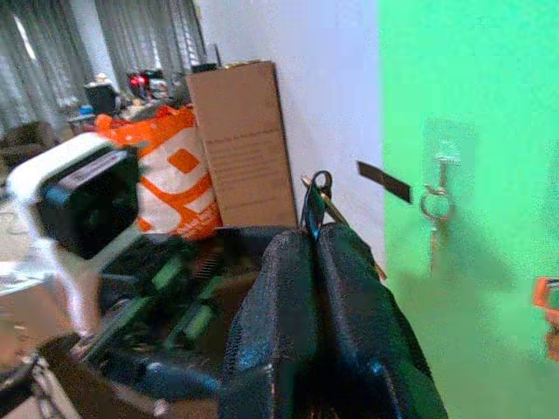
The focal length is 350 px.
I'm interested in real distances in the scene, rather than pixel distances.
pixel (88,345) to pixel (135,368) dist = 2 centimetres
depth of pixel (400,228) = 33 centimetres
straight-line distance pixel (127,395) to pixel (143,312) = 3 centimetres
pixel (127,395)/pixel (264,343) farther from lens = pixel (127,395)
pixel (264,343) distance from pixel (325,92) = 44 centimetres
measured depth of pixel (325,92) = 45 centimetres
